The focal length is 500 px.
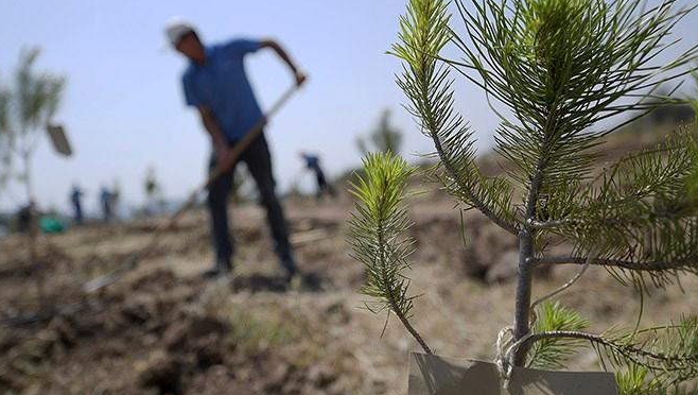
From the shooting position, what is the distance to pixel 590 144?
0.72m

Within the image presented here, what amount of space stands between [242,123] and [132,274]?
231 cm

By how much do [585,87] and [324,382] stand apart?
1.93 m

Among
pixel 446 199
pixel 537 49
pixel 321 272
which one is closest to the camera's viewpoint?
pixel 537 49

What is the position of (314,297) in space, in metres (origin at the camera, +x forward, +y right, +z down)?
(3.87, -0.27, 0.78)

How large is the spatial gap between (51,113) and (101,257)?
311 centimetres

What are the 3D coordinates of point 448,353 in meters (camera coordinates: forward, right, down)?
(2.73, 0.54, 0.84)

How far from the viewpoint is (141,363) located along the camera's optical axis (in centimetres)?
252

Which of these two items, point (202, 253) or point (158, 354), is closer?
point (158, 354)

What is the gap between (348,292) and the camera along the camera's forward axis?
4.09 m

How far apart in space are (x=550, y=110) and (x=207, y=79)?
12.0 ft

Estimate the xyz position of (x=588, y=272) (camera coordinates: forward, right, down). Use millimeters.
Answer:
(3933, 1854, 581)

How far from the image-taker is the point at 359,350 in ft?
8.79

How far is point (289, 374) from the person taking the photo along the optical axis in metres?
2.33

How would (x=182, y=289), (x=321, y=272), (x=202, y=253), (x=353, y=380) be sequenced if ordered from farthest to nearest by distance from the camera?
(x=202, y=253) → (x=321, y=272) → (x=182, y=289) → (x=353, y=380)

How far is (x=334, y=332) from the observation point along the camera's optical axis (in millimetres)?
3008

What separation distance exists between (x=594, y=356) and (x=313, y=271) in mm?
3002

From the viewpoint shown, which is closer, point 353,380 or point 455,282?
point 353,380

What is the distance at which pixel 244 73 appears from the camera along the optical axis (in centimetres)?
416

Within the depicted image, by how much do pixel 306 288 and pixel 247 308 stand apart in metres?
1.06

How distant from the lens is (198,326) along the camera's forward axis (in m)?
2.73

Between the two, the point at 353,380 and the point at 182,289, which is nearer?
the point at 353,380

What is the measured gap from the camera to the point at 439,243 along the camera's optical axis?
227 inches
